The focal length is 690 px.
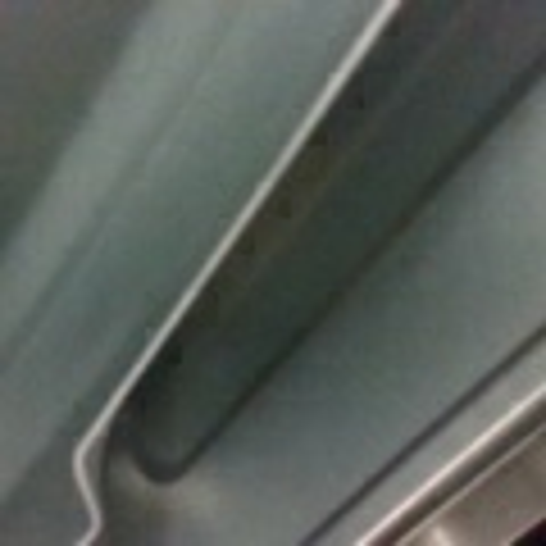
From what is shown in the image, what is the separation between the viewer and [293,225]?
163mm

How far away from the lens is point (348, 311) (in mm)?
144

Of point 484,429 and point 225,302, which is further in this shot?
point 225,302

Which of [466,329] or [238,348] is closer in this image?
[466,329]

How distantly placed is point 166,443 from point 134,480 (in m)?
0.017

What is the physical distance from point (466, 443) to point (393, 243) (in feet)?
0.139

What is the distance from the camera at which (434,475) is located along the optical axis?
0.397 feet

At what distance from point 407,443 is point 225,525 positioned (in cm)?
5.6

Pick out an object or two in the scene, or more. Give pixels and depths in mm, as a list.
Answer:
- microwave oven tray (375, 375): 136 mm

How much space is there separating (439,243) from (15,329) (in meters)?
0.080

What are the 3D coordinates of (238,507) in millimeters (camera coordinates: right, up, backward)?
(-13, -49, -158)

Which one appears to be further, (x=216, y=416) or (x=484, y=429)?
(x=216, y=416)

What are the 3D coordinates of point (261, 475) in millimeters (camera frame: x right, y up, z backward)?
(-7, -40, -154)

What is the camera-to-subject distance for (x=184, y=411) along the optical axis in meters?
0.181

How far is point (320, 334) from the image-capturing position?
0.149 metres

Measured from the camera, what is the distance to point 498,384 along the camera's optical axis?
11.6 cm

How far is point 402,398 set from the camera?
0.426ft

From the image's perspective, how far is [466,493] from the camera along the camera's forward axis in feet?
0.385
